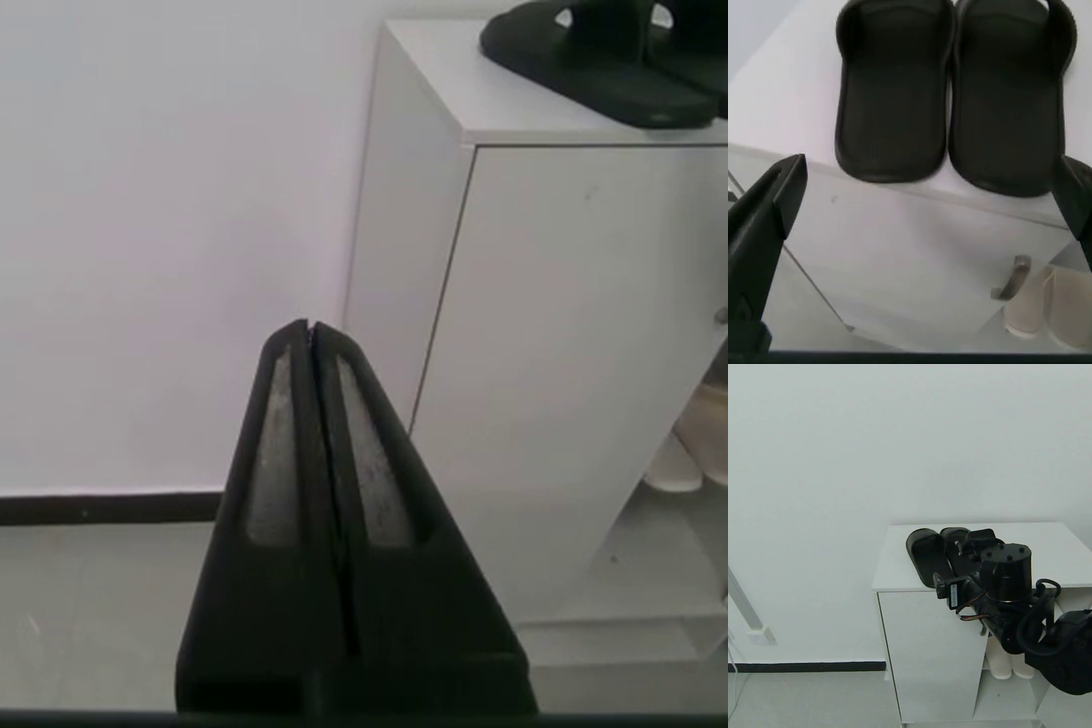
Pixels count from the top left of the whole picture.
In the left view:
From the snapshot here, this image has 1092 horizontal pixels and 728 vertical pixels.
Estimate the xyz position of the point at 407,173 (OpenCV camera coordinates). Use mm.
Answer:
(34, -162, 578)

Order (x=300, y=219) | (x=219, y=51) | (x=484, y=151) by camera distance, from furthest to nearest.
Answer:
(x=300, y=219) → (x=219, y=51) → (x=484, y=151)

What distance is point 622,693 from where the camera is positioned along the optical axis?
3.396 feet

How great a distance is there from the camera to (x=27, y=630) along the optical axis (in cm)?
93.1

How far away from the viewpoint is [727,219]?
530 millimetres

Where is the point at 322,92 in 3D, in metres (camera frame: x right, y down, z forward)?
(-0.045, -0.282, 0.692)

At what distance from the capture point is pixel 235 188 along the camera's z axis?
0.739 meters

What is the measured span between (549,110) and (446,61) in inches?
4.48

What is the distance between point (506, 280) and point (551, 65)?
6.20 inches

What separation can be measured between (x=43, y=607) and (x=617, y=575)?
84.9 cm

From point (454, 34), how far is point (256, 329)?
1.364 ft

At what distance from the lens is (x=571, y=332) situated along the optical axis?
1.881ft

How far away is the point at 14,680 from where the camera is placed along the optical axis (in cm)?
88.0

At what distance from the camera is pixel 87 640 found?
3.075 ft

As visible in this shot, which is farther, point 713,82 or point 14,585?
point 14,585

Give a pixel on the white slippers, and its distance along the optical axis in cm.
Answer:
[715,434], 89.3 cm

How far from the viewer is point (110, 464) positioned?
0.993 metres

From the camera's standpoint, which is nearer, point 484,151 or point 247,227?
point 484,151
